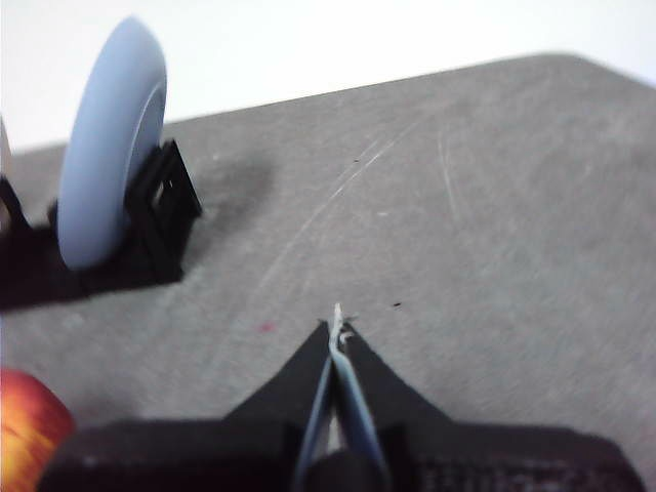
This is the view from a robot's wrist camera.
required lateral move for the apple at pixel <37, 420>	left
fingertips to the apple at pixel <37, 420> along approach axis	2.1 in
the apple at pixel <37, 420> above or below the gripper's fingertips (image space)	below
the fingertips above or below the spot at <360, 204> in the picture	below
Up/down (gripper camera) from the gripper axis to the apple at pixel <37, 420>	down
